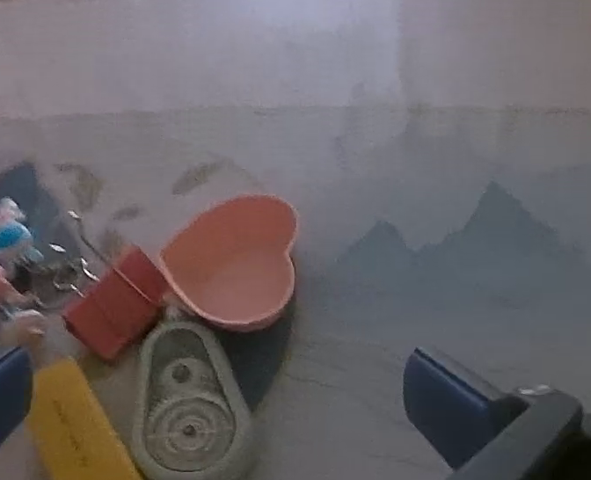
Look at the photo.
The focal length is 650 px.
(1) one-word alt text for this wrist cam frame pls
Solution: clutter
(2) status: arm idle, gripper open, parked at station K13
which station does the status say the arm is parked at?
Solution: station K13
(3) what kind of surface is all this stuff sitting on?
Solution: pale grey surface with mountain shapes printed on it
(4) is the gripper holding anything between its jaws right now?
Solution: No, there's nothing between the jaws.
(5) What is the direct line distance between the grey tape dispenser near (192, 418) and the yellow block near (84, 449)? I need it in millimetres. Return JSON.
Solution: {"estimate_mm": 46}
